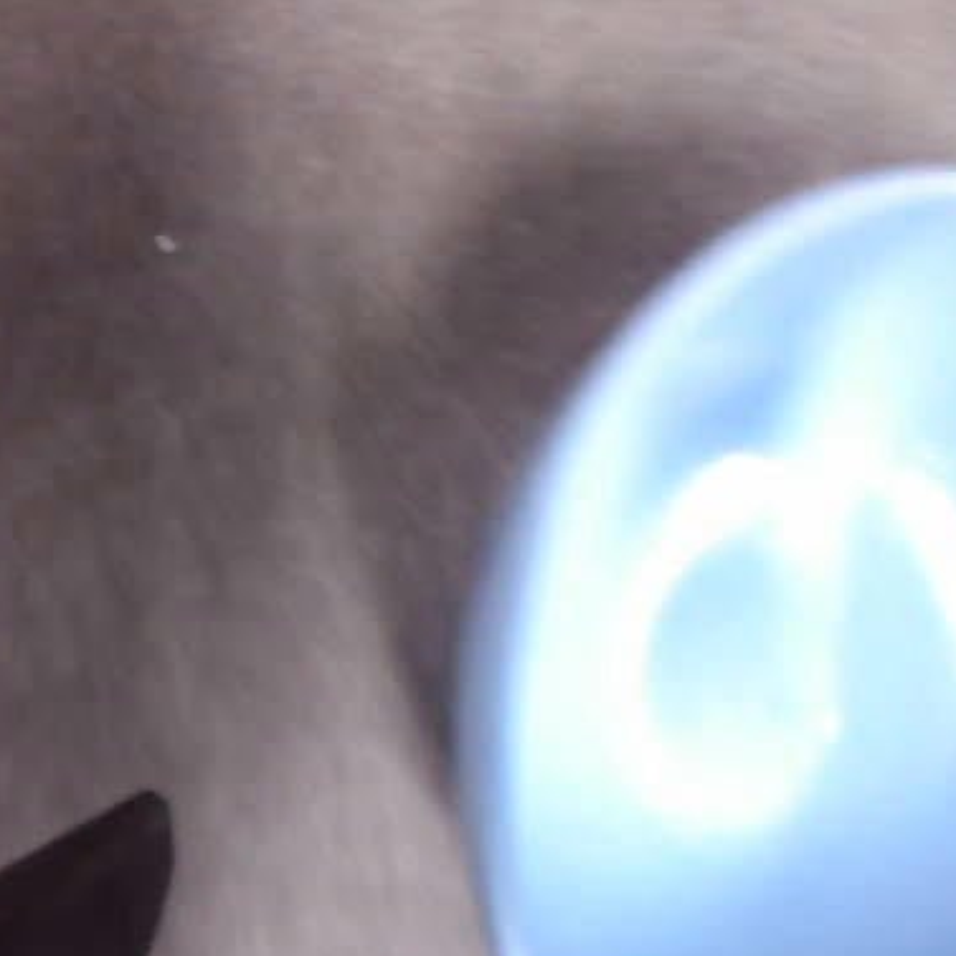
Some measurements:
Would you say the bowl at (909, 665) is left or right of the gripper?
right
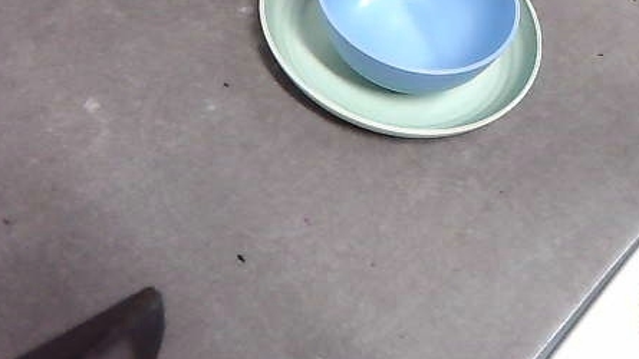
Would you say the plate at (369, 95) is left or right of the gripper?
left
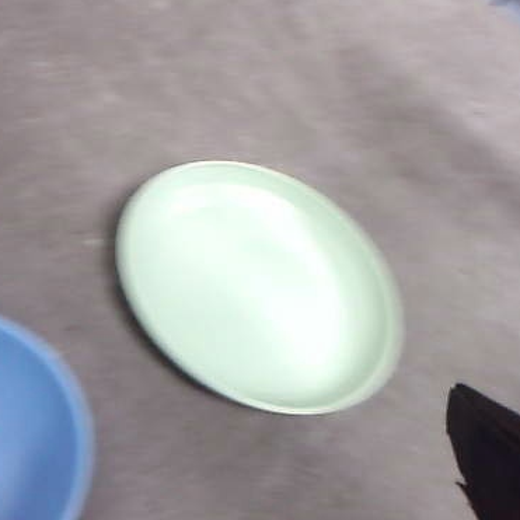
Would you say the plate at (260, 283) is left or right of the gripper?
right
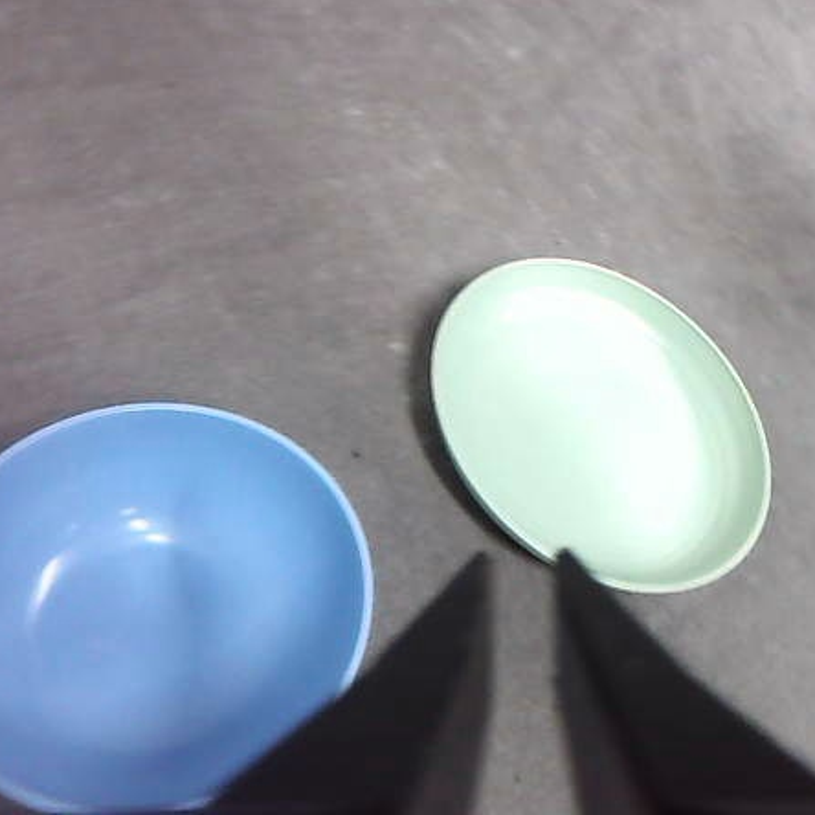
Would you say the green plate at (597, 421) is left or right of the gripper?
right
